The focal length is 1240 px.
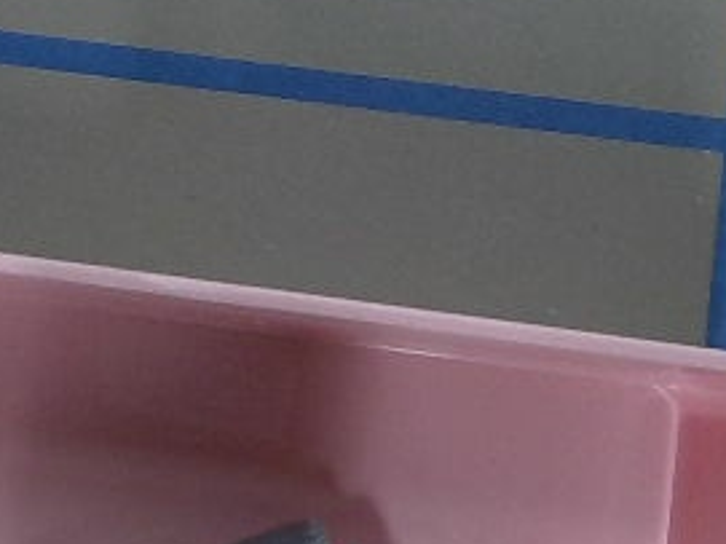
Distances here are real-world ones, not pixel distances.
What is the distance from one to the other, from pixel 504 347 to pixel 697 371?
0.143 feet

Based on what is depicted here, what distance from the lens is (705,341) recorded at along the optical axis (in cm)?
37.2

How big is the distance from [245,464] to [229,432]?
1.0 centimetres

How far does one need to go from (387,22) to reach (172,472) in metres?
0.149

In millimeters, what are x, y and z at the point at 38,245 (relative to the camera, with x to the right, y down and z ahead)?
(-98, -8, 372)

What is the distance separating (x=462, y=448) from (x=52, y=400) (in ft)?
0.399

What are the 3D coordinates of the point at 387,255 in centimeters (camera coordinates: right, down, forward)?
(0.7, -0.5, 37.3)

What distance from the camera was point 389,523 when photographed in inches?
14.51

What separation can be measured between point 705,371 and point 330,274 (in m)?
0.129

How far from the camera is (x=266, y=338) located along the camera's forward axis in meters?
0.370

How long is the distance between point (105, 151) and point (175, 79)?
0.100 feet

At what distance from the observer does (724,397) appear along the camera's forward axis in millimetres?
320

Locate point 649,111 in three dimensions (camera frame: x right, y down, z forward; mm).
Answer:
(86, -49, 374)

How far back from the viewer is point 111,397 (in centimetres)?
36.9

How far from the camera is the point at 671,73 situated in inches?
14.72

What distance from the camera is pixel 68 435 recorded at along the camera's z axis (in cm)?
36.8

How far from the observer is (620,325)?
1.221 feet

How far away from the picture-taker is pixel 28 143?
373mm
